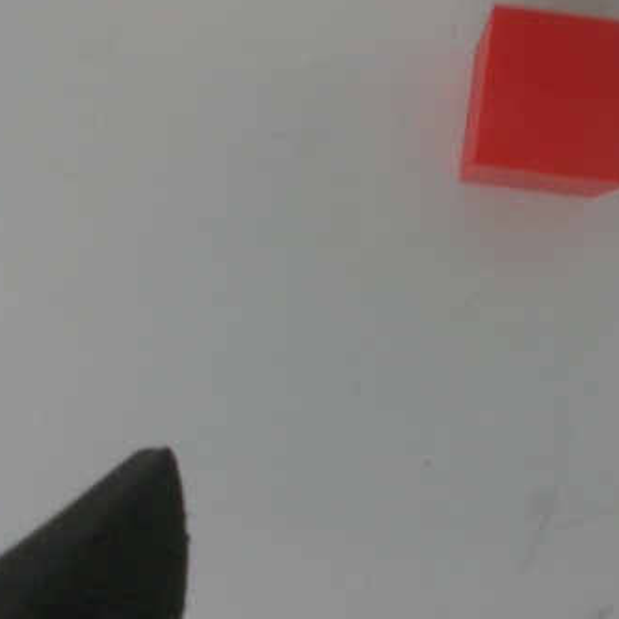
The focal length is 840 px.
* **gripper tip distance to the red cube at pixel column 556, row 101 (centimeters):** 16.6
